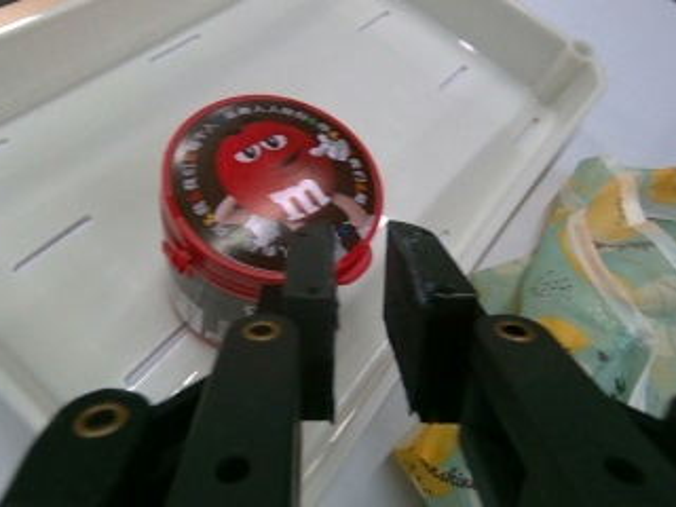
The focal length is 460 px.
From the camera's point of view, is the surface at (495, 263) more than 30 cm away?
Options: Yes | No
No

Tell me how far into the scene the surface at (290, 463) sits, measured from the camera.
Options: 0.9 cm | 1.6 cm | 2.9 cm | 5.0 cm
5.0 cm

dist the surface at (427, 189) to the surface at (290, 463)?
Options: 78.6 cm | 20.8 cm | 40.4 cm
20.8 cm

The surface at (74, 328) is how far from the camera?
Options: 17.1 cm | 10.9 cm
17.1 cm

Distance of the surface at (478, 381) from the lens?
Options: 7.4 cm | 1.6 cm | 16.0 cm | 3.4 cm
7.4 cm

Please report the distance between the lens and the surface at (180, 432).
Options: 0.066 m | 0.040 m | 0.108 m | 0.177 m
0.066 m

